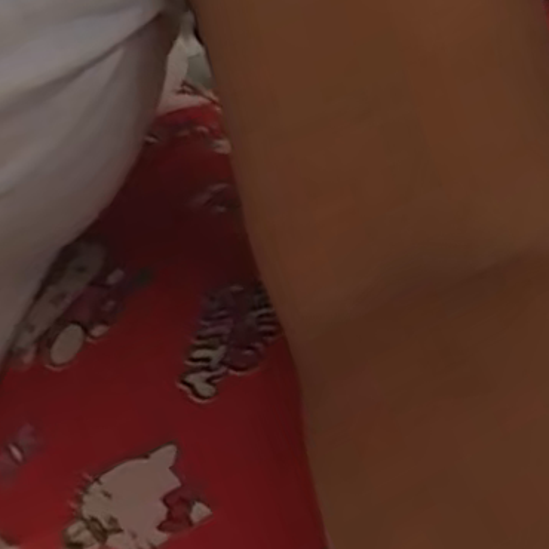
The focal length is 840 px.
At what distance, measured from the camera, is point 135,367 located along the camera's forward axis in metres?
0.31

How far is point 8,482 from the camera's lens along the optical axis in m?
0.35

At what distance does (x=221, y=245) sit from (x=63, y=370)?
0.07 meters

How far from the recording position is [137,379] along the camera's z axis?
31.0 cm

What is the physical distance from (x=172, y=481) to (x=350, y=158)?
14.7 centimetres

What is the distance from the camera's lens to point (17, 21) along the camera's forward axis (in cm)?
20.3

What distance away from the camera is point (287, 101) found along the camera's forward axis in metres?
0.20

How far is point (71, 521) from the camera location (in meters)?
0.33

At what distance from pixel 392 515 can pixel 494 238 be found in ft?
0.23

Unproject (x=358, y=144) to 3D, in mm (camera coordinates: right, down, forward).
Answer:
(20, -31, 197)

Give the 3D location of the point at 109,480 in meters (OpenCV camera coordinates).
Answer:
(-0.057, 0.071, 0.315)

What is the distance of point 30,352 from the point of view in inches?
13.50

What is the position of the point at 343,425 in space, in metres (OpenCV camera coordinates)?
(0.017, 0.037, 0.210)

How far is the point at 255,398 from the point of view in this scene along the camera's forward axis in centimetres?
28.5

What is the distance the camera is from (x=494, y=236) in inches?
7.68

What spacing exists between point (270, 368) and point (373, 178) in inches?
4.16
